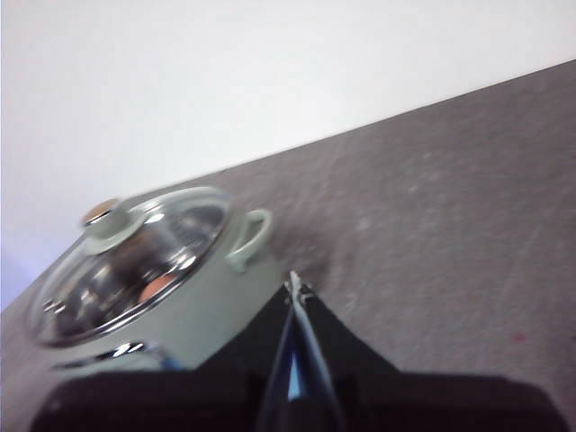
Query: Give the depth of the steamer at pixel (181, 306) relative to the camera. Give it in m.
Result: 0.338 m.
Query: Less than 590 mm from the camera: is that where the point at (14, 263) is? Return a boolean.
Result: False
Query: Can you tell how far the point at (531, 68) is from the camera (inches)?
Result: 26.1 in.
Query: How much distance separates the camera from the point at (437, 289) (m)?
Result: 0.390 m.
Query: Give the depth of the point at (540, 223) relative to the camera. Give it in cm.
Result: 39.9 cm.
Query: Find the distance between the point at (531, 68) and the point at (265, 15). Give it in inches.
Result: 17.9 in.
